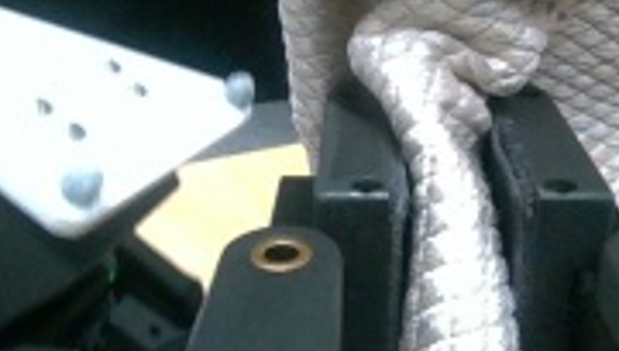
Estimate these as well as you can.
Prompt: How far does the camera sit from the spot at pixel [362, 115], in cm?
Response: 9.1 centimetres.

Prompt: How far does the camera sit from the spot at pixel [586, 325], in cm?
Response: 7.5 centimetres.

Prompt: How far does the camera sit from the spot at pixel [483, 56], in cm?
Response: 9.0 centimetres.

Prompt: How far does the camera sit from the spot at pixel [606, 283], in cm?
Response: 6.8 centimetres.

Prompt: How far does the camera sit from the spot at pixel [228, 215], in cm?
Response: 56.7 centimetres.

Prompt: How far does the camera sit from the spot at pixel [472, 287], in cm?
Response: 7.8 centimetres.

